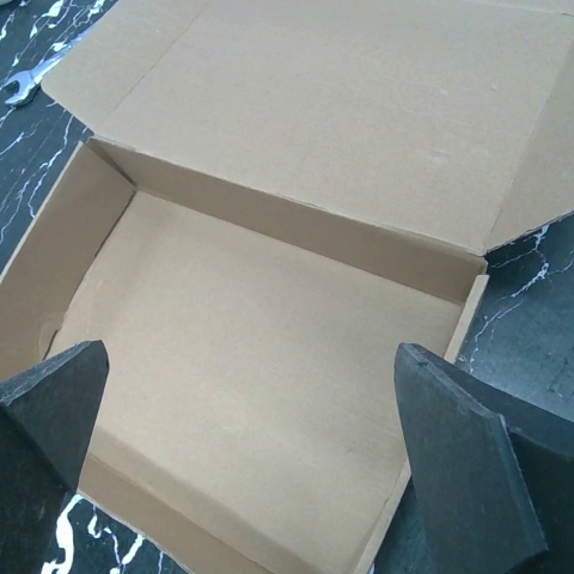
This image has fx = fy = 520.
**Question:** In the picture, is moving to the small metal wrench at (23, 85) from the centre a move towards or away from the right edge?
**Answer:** away from

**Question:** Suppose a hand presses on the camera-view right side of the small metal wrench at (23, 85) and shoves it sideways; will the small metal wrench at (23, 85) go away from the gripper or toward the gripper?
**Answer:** away from the gripper

